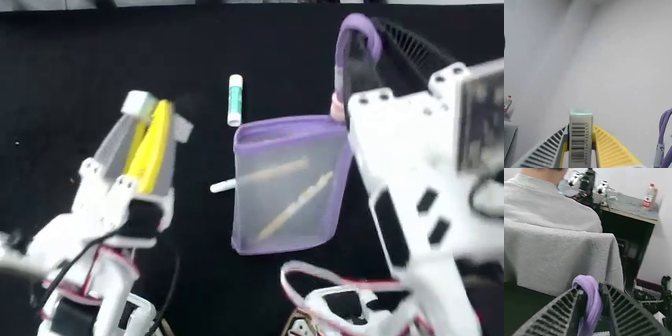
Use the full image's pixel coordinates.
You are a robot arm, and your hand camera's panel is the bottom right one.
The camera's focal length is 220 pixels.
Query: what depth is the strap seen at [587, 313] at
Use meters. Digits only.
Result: 0.133
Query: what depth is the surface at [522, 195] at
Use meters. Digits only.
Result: 0.652
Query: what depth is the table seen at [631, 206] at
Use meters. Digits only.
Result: 1.935
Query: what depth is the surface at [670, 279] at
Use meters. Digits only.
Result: 2.295
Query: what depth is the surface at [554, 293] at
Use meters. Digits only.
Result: 0.681
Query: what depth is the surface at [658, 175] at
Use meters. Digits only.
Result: 2.065
